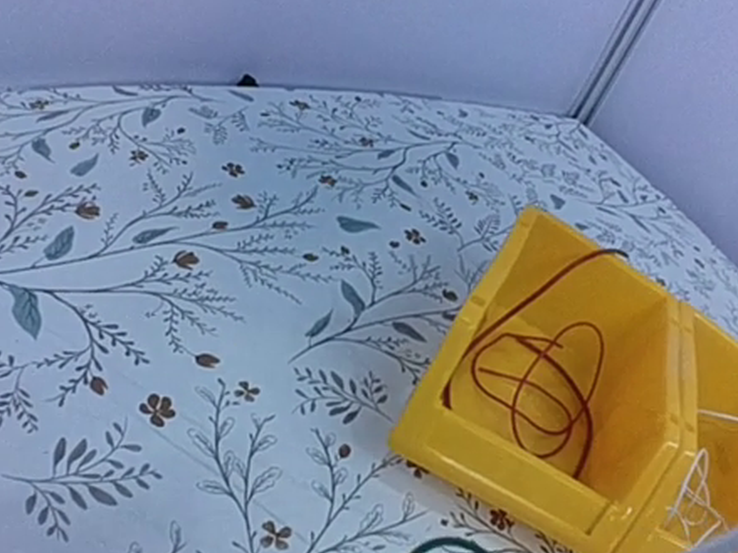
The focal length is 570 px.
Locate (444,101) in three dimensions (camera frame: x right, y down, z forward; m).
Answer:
(0.090, -0.211, 0.665)

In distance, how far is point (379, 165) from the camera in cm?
48.7

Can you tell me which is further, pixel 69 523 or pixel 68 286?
pixel 68 286

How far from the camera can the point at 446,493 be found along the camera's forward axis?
0.266 meters

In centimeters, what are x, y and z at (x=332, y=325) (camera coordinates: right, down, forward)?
(-2.1, 2.8, 32.7)

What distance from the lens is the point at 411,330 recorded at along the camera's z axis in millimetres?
346

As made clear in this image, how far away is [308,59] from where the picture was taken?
0.575 meters

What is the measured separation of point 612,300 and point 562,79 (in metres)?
0.576

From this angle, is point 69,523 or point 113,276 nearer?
point 69,523

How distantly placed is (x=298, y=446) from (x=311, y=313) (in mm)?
90

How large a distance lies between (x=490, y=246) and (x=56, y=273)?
1.040 ft

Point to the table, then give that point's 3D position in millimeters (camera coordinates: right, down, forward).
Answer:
[61,254], at (-174, -14, 294)

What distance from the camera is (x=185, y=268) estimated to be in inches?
12.61

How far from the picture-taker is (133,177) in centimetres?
36.6

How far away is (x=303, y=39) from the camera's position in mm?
556

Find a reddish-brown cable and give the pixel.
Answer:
[537,377]

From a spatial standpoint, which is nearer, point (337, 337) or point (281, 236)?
point (337, 337)

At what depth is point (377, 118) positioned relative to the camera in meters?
0.559

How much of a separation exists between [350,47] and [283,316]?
1.267 feet
